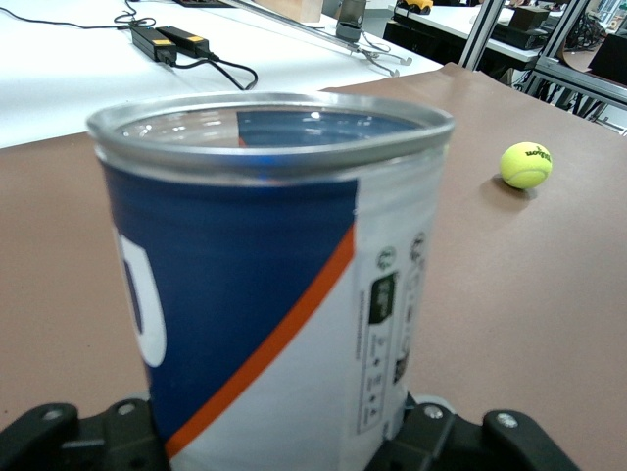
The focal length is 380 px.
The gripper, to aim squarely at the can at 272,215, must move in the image up.
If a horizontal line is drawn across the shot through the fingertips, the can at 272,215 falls above it.
